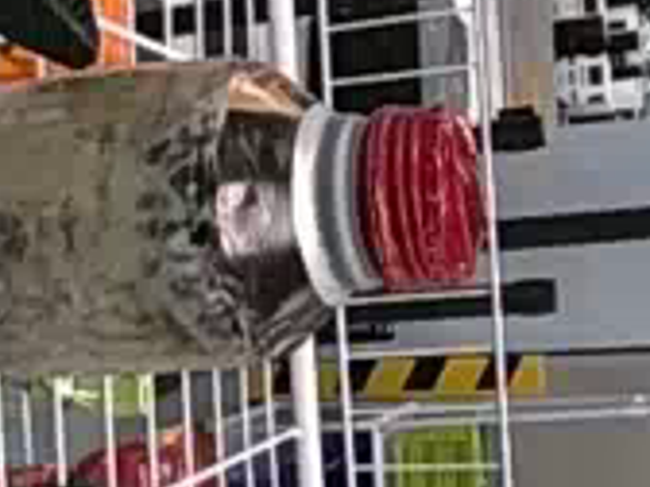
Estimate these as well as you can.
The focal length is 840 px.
> How far is the spot at pixel x=210, y=179 from the spot at pixel x=195, y=268? (in inches) Reply in plain English.
The direct distance between the spot at pixel x=210, y=179 and the spot at pixel x=195, y=268 works out to 0.6 in.
> distance from the spot at pixel x=334, y=206 to the bottle at x=75, y=226? (in inches) Reply in plain English.
The distance separating the spot at pixel x=334, y=206 and the bottle at x=75, y=226 is roughly 1.9 in.
> which is deeper the spot at pixel x=458, y=372 or the bottle at x=75, y=226
Reply in plain English.
For the spot at pixel x=458, y=372 versus the bottle at x=75, y=226, the deeper object is the spot at pixel x=458, y=372.
> Give me the range from the camera to the spot at pixel x=195, y=268. (in inches) Reply in plain English.
The distance from the camera to the spot at pixel x=195, y=268 is 6.1 in.
> Give me the range from the camera to the spot at pixel x=334, y=206. (in inches) Reply in plain English.
The camera is separated from the spot at pixel x=334, y=206 by 6.3 in.
> how much deeper in the frame is the spot at pixel x=404, y=44 than the spot at pixel x=210, y=179
(in inches) Reply in plain English.
Compared with the spot at pixel x=210, y=179, the spot at pixel x=404, y=44 is farther from the lens by 83.1 in.
> What's the z-distance of the spot at pixel x=137, y=90 from the camera? (in inches) Reply in plain English.
The spot at pixel x=137, y=90 lies at roughly 6.8 in from the camera.
> Camera-to-spot at pixel x=1, y=171 range? (in inches) Reply in plain English.
The spot at pixel x=1, y=171 sits 6.8 in from the camera.
